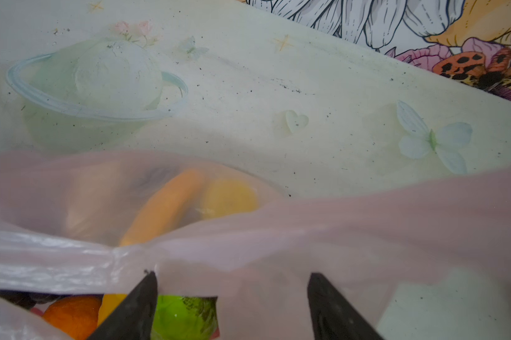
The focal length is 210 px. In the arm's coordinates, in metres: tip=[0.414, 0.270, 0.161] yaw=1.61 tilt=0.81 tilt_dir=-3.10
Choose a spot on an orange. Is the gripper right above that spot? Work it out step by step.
Orange: at (73, 314)
Going straight down, the gripper lands at: (232, 262)
Gap right in the image ~ -0.132 m
Gap up in the image ~ -0.033 m
Image right, in the arm's axes = (cos(yaw), sin(yaw)) = (cos(1.61), sin(1.61)) = (-0.039, 0.999)
Image up, in the arm's axes = (-sin(yaw), cos(yaw)) = (-0.999, -0.039)
Move = gap right * image right + gap up * image up = -0.132 * (-0.039, 0.999) + (-0.033) * (-0.999, -0.039) = (0.038, -0.131) m
Target = tip + move = (0.414, 0.270) + (0.038, -0.131) = (0.452, 0.139) m
Length of the move = sqrt(0.038**2 + (-0.131)**2) = 0.136 m
Lined up (within 0.02 m)? 0.136 >= 0.02, so no
